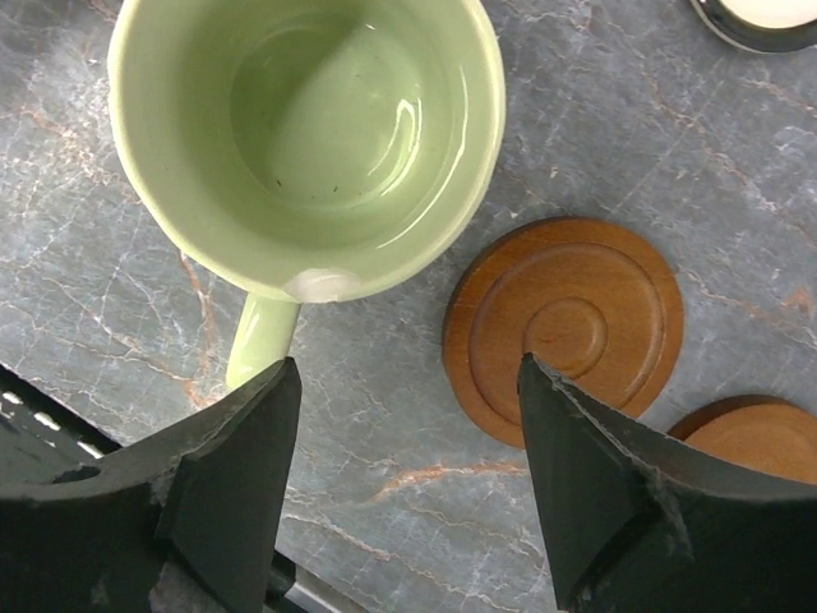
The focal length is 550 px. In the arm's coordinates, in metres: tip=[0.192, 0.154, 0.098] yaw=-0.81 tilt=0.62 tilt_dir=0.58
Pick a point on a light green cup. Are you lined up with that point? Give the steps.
Light green cup: at (307, 111)
Spot straight below the gripper: (384, 289)
Offset right in the picture ≈ -0.028 m
Offset up in the picture ≈ 0.071 m
Picture right, in the arm's axes = (cos(yaw), sin(yaw)) = (cos(-0.81), sin(-0.81)) = (0.689, -0.724)
Picture up, in the arm's axes = (-sin(yaw), cos(yaw)) = (0.724, 0.689)
Move = offset right · picture right + offset up · picture up = -0.028 · (0.689, -0.724) + 0.071 · (0.724, 0.689) = (0.032, 0.069) m
New position = tip + move = (0.192, 0.154) + (0.032, 0.069) = (0.224, 0.223) m
Distance to move = √(0.032² + 0.069²) = 0.076 m
Lined up (within 0.02 m)? 0.076 ≥ 0.02, so no
